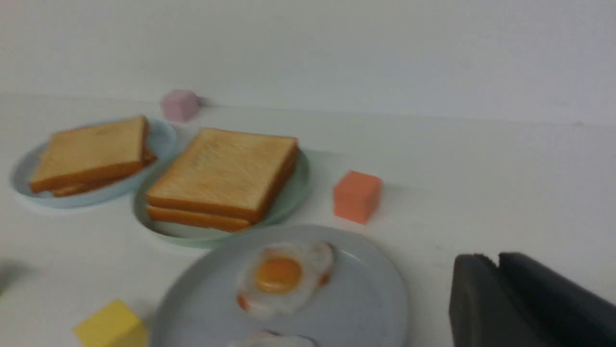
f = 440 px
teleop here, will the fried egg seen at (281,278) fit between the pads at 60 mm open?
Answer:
no
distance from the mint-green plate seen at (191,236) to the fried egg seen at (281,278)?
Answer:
roughly 119 mm
